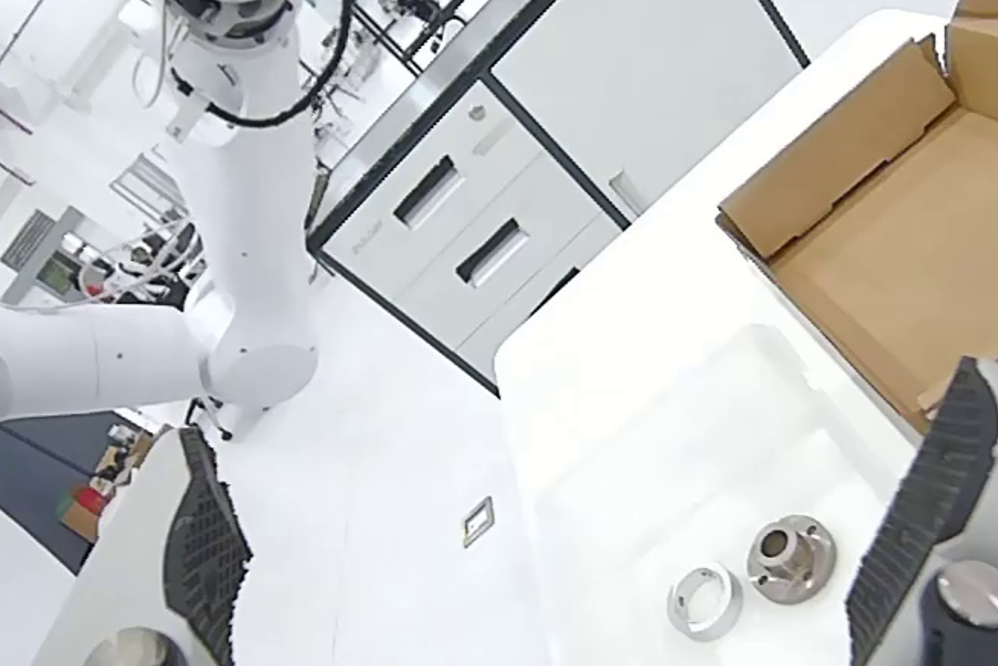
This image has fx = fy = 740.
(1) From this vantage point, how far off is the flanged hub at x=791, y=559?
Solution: ~42.2 cm
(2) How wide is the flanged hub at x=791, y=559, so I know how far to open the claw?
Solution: ~5.5 cm
